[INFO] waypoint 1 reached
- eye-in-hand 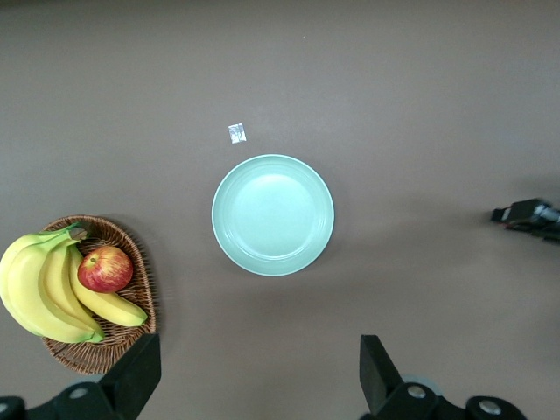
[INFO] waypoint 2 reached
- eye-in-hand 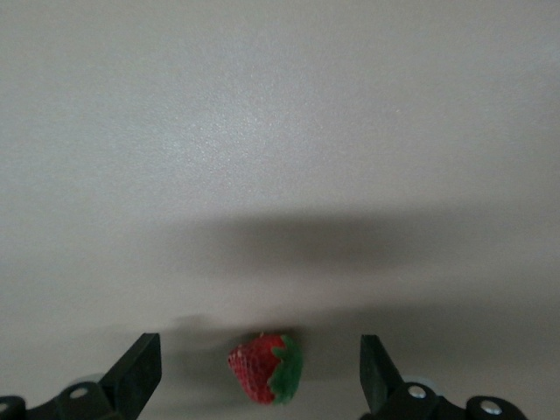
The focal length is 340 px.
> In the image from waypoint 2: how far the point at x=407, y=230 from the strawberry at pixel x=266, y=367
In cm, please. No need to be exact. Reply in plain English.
Straight-line distance, the point at x=407, y=230 to the strawberry at pixel x=266, y=367: 10 cm.
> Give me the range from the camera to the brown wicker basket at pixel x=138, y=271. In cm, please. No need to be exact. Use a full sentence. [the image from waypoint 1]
From where the picture was taken, the brown wicker basket at pixel x=138, y=271 is about 57 cm away.
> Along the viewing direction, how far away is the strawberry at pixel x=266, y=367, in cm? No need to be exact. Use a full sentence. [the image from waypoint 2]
The distance from the camera to the strawberry at pixel x=266, y=367 is 16 cm.
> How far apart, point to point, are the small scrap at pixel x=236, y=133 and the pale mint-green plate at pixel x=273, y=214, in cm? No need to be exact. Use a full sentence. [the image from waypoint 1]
The vector from the small scrap at pixel x=236, y=133 to the pale mint-green plate at pixel x=273, y=214 has a length of 15 cm.
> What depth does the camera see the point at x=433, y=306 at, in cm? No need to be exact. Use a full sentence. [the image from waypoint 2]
Looking through the camera, the point at x=433, y=306 is about 18 cm away.
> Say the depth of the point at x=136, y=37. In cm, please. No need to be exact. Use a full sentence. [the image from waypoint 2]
The depth of the point at x=136, y=37 is 16 cm.
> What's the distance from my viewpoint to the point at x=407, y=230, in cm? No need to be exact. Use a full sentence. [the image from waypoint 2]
Measured from the camera, the point at x=407, y=230 is 17 cm away.
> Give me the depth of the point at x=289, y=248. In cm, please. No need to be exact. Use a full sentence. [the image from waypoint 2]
The distance between the lens and the point at x=289, y=248 is 17 cm.
